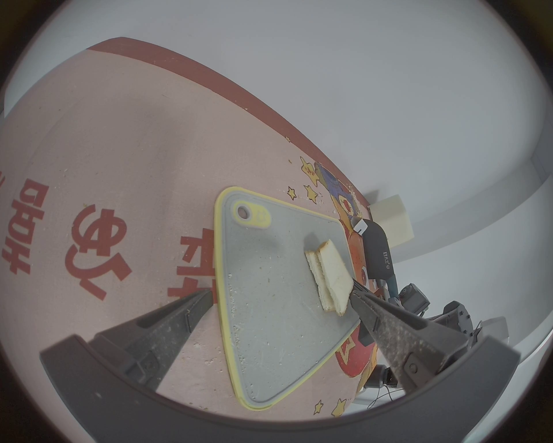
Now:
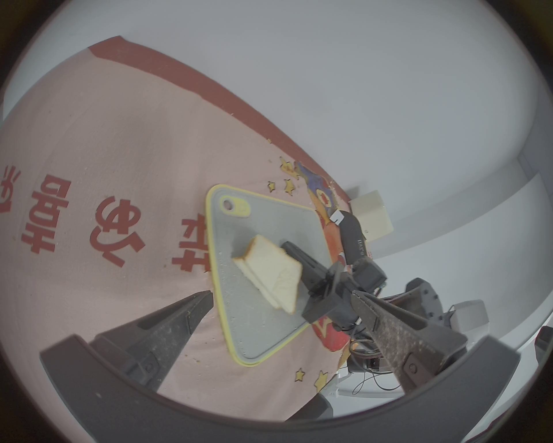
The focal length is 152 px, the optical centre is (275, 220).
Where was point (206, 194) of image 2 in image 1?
[215, 199]
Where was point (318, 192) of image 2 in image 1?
[340, 199]
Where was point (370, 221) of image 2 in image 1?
[391, 229]
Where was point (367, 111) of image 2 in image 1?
[391, 110]
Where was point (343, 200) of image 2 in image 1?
[362, 205]
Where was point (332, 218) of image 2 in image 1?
[355, 228]
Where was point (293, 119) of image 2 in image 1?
[313, 118]
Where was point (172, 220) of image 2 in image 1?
[168, 238]
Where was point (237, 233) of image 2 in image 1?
[252, 252]
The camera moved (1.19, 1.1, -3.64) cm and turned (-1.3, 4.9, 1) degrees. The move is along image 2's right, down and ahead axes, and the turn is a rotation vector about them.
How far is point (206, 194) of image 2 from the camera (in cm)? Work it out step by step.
In image 1: (215, 199)
Lens distortion: small
Corrected for the turn = (215, 199) rotated by (1.3, -4.9, -1) degrees = (199, 196)
Disparity in x = 199 - 206 = -7 px, too small to triangulate
Depth ≈ 15.6 cm
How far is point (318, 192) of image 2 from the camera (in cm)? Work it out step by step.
In image 1: (340, 199)
Lens distortion: small
Corrected for the turn = (340, 199) rotated by (1.3, -4.9, -1) degrees = (325, 195)
Disparity in x = 325 - 318 = 7 px, too small to triangulate
Depth ≈ 42.1 cm
